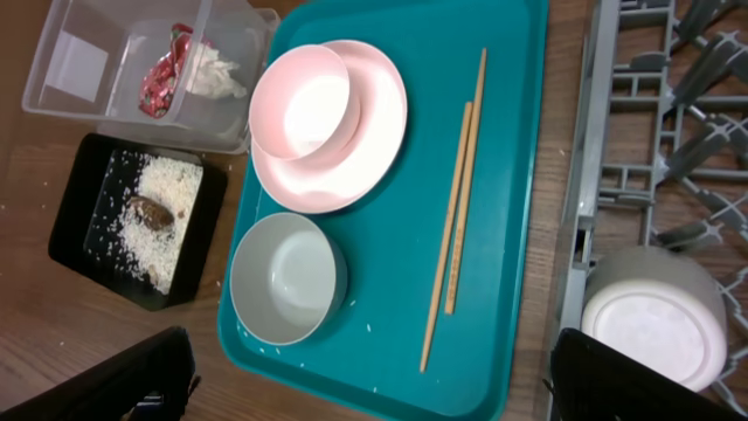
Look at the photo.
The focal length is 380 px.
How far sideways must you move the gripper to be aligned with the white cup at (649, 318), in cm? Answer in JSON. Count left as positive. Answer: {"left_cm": -13.3}
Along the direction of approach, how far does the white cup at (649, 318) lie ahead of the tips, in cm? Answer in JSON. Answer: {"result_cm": 7.2}
